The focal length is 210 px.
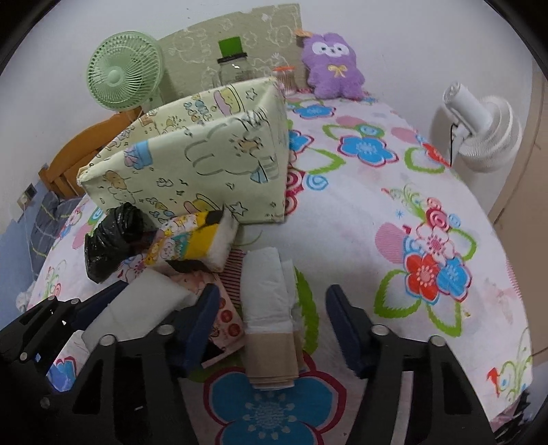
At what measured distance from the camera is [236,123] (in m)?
0.11

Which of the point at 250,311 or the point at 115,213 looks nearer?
the point at 250,311

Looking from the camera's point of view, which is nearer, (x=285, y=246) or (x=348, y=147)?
(x=285, y=246)

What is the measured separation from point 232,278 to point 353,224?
0.11 metres

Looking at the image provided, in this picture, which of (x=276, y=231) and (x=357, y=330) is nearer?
(x=357, y=330)

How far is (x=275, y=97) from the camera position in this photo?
0.500ft

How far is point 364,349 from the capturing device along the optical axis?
0.07 m

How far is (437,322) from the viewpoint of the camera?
0.10 metres

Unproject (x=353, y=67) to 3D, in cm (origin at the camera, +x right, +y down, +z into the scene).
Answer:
(19.1, -39.0, 35.1)

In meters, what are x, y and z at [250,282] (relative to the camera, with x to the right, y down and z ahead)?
(-0.014, 0.031, 0.134)

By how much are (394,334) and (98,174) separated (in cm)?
22.8

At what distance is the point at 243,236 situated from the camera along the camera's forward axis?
0.590ft

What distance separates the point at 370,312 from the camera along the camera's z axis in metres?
0.12

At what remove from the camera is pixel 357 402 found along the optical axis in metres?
0.09

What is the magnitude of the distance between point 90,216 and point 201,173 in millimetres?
310

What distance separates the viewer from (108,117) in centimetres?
52.0

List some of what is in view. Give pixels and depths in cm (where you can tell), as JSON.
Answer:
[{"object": "white fan", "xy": [480, 126]}, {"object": "pink tissue pack", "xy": [223, 314]}, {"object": "purple plush toy", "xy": [331, 64], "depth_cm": 34.9}]
